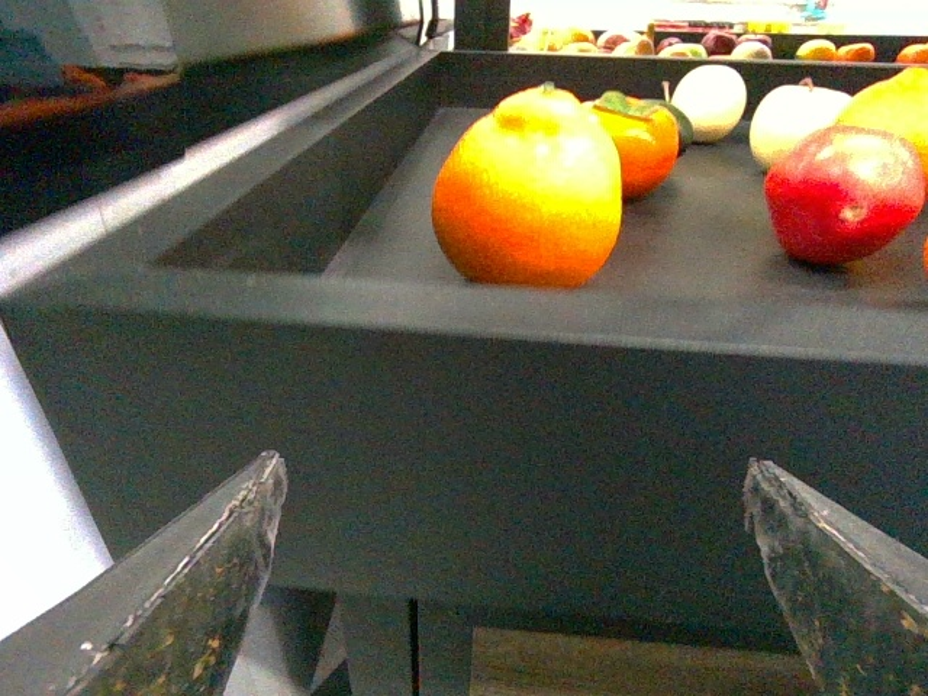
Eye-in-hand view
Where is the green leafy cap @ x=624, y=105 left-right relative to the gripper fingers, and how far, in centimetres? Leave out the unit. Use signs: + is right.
10.6

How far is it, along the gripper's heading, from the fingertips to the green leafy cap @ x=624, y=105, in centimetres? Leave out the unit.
36.4

